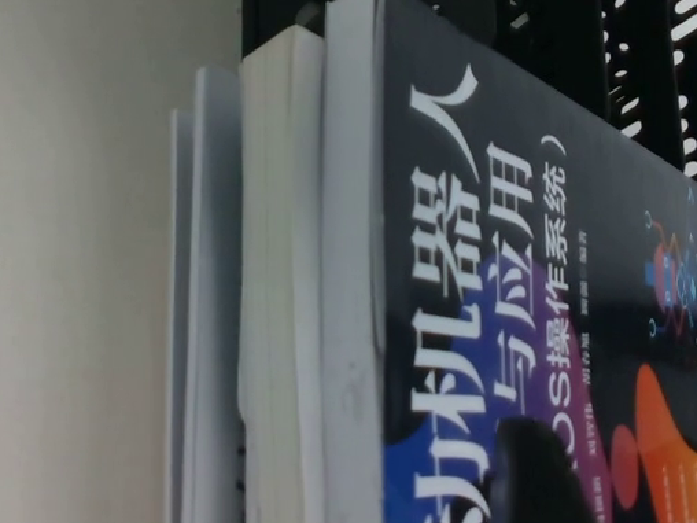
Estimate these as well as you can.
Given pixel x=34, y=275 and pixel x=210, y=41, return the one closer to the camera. Pixel x=34, y=275 is the nearer one.
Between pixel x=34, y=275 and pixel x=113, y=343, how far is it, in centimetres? Around 3.3 cm, point to point.
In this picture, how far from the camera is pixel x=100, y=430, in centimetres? Depth: 25.4 cm.
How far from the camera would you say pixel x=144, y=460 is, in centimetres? I'd say 26.4 cm.
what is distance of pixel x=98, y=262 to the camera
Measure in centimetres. Looks like 26.5 cm.
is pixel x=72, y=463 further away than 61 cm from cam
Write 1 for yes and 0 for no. 0
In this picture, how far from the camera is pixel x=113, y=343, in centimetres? Close to 26.3 cm.
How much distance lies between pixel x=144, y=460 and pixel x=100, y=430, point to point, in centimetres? Somewhere around 1.9 cm.
